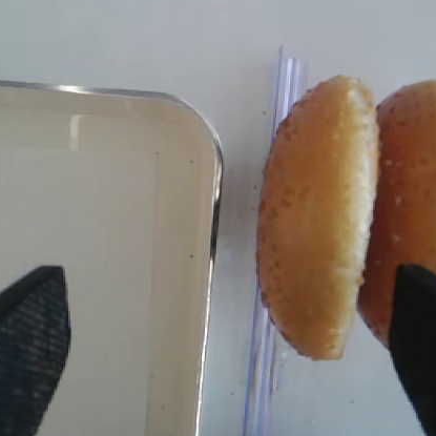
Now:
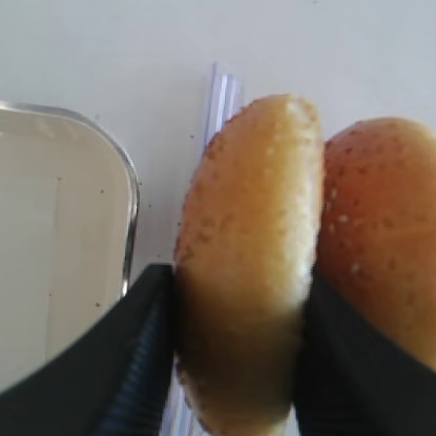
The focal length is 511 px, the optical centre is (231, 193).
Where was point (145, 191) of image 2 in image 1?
[227, 159]
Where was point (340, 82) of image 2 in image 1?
[392, 56]
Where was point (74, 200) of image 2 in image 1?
[169, 169]
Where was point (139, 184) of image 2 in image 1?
[222, 152]
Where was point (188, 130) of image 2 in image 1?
[260, 107]
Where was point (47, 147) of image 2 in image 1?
[147, 127]
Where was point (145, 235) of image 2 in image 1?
[228, 197]
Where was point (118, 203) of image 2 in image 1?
[205, 170]
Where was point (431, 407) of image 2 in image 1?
on the gripper
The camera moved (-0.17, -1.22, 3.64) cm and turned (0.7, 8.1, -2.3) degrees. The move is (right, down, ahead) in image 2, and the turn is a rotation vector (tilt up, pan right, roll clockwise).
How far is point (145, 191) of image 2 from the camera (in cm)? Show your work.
Same point in image 1: (227, 159)
Lens distortion: small
Without the rotation = (227, 159) rotated by (-0.7, -8.1, 2.3) degrees = (156, 163)
Disparity in y = 163 - 191 = -28 px
Pixels from centre = 163 - 193 = -30 px
Depth = (focal length * move down - pixels from centre * move ahead) / disparity = (511 * (-1.22) - (-30) * 3.64) / (-28) = (-623.42 - (-109.2)) / (-28) = -514.22 / (-28) = 18.4 cm
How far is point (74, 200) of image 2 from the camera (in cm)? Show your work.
Same point in image 1: (169, 169)
Lens distortion: small
Without the rotation = (169, 169) rotated by (-0.7, -8.1, 2.3) degrees = (95, 171)
Disparity in y = 171 - 200 = -29 px
Pixels from centre = 171 - 193 = -22 px
Depth = (focal length * move down - pixels from centre * move ahead) / disparity = (511 * (-1.22) - (-22) * 3.64) / (-29) = (-623.42 - (-80.08)) / (-29) = -543.34 / (-29) = 18.7 cm
